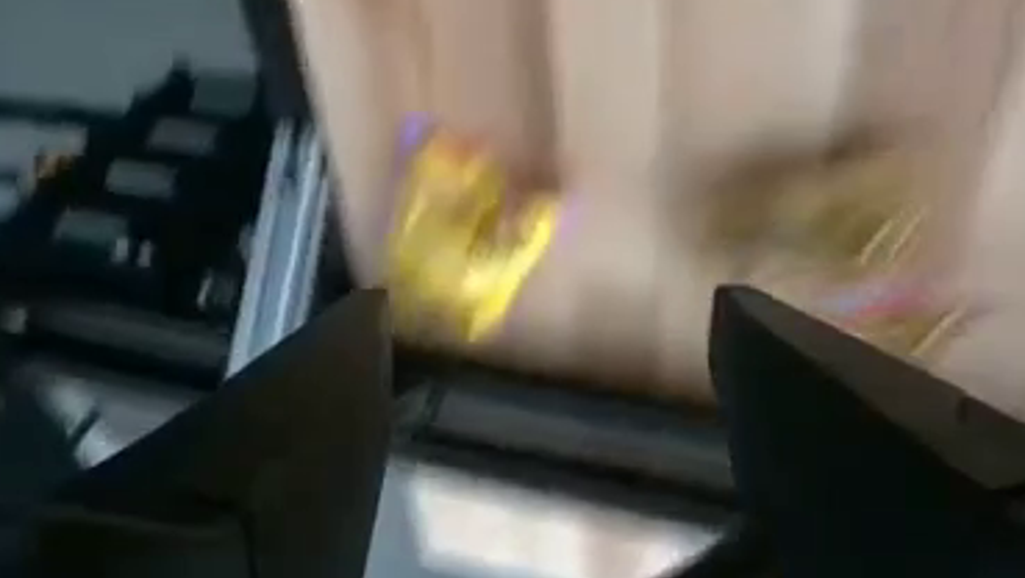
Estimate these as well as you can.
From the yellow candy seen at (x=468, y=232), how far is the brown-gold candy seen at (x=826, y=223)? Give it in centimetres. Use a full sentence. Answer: The estimated distance from the brown-gold candy seen at (x=826, y=223) to the yellow candy seen at (x=468, y=232) is 12.6 centimeters.
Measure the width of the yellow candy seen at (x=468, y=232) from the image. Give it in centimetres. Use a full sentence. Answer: Side to side, the width of the yellow candy seen at (x=468, y=232) is about 6.1 centimeters.
